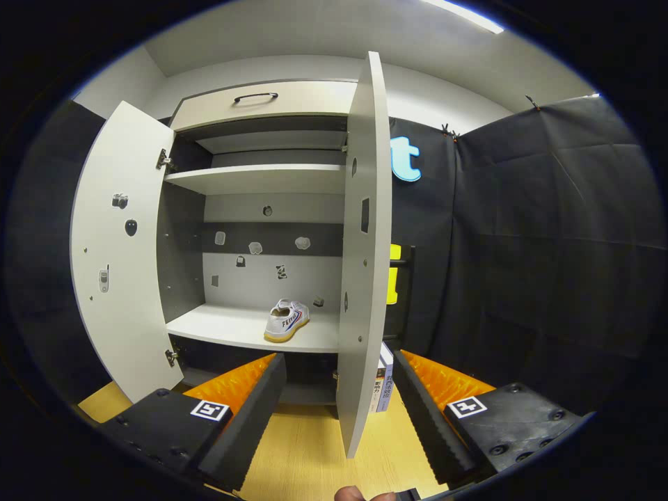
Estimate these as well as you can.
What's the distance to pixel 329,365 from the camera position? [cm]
The depth is 64.9 centimetres.
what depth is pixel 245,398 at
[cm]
The depth is 8.2 centimetres.
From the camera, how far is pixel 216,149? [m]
0.624 metres, roughly.
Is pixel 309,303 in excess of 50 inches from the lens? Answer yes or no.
no
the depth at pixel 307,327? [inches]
The camera is 23.3 inches from pixel 307,327.
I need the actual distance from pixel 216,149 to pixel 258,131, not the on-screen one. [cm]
Somewhere around 23.0 centimetres.
